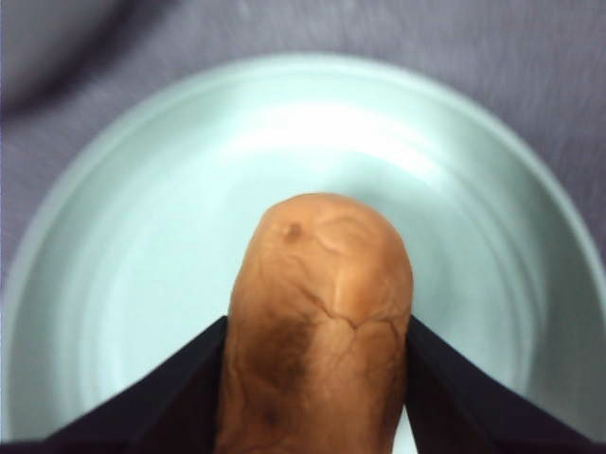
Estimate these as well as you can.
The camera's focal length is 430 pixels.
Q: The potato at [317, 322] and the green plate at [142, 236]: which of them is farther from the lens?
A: The green plate, by depth.
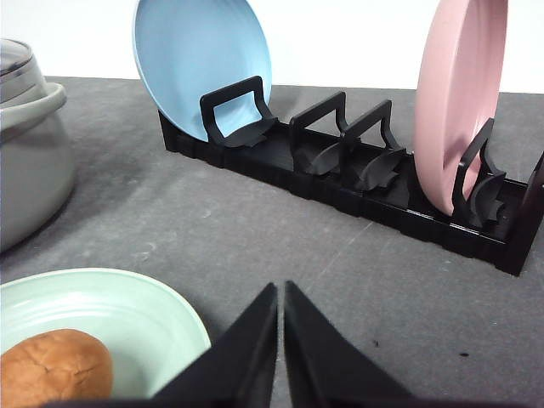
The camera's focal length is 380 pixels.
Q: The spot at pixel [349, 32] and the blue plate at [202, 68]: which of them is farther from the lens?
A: The spot at pixel [349, 32], by depth.
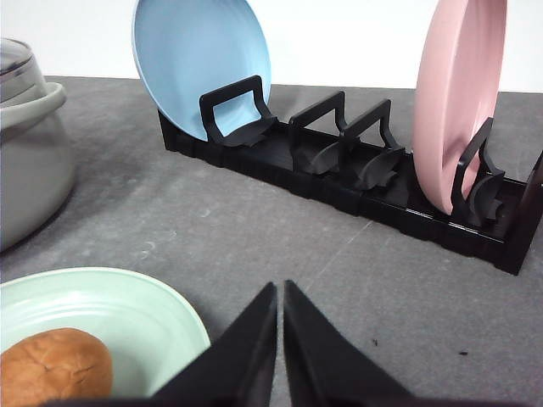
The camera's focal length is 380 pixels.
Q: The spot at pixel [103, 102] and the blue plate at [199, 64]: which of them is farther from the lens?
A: The spot at pixel [103, 102], by depth.
